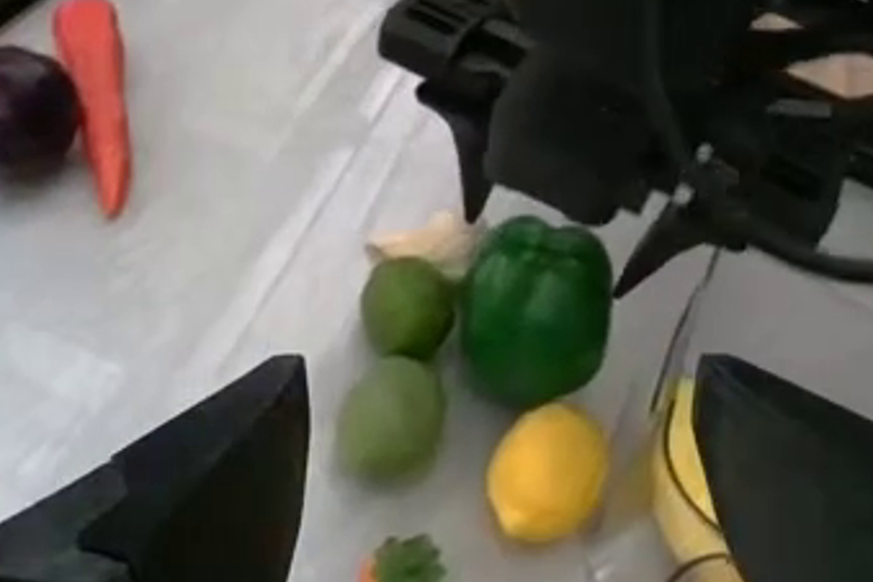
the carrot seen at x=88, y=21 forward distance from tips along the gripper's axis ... 15.4 in.
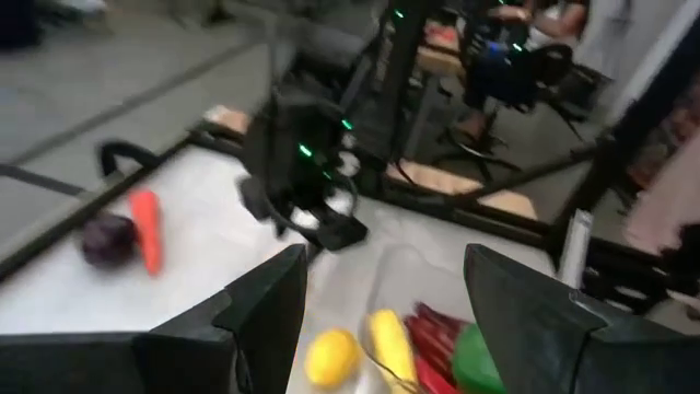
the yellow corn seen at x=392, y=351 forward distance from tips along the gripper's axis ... 8.8 in.
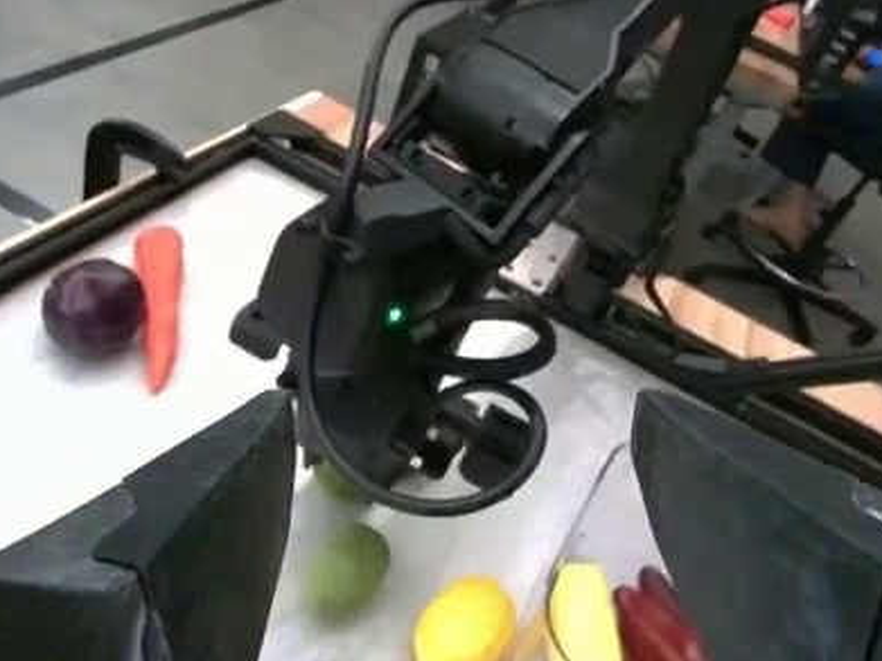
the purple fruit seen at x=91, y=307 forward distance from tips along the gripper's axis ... 13.9 in.
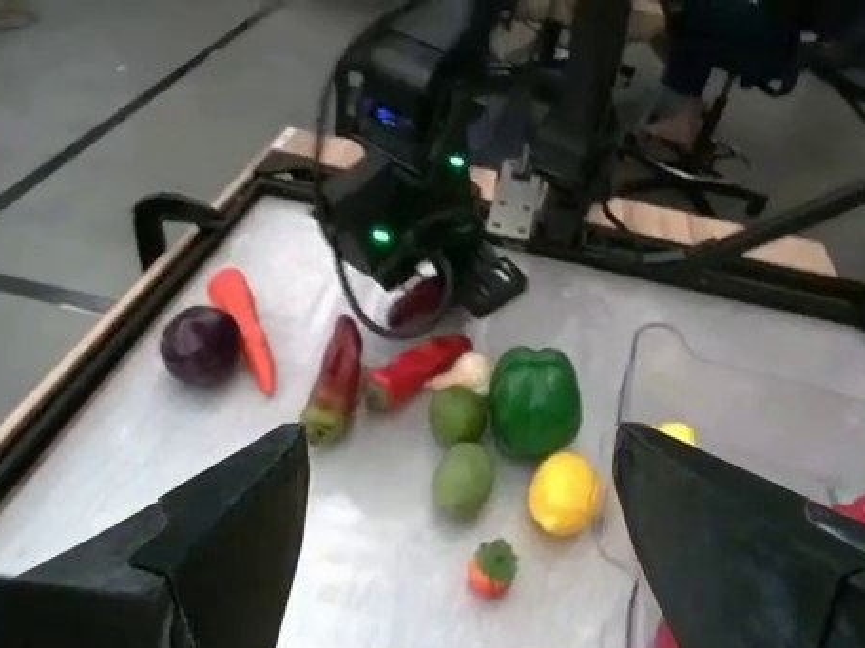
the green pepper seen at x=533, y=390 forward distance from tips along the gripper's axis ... 13.1 in.
